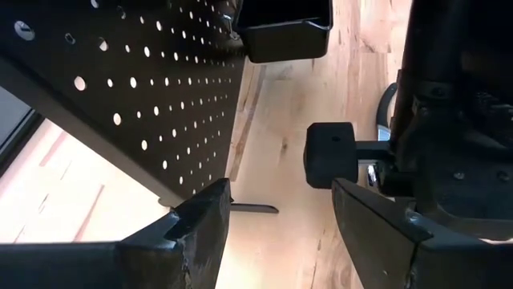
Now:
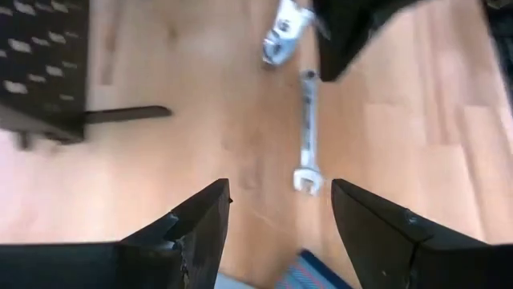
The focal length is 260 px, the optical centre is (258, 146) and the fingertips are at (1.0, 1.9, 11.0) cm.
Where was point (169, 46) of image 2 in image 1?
[281, 156]
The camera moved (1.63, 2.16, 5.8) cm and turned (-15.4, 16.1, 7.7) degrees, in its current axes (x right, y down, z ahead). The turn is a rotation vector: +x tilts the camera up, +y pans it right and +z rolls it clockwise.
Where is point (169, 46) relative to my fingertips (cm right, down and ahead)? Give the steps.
Same point in image 1: (281, 156)
Lens distortion: small
Without the rotation = (281, 156) rotated by (15.4, -16.1, -7.7) degrees = (203, 86)
Disparity in y = 86 - 46 = 40 px
Pixels from centre = 86 - 146 = -60 px
Depth = (focal length * move down - pixels from centre * move ahead) / disparity = (260 * 2.16 - (-60) * 5.8) / 40 = (561.6 - (-348)) / 40 = 909.6 / 40 = 22.7 cm
Right of the camera = (x - centre x) * depth / focal length = (169 - 258) * 22.7 / 260 = -7.8 cm
Down from the camera = (y - centre y) * depth / focal length = (46 - 146) * 22.7 / 260 = -8.7 cm
Offset = (right, down, depth) - fingertips = (-7.8, -8.7, 22.7) - (1.0, 1.9, 11.0) = (-8.8, -10.6, 11.7) cm
Between the fingers? no
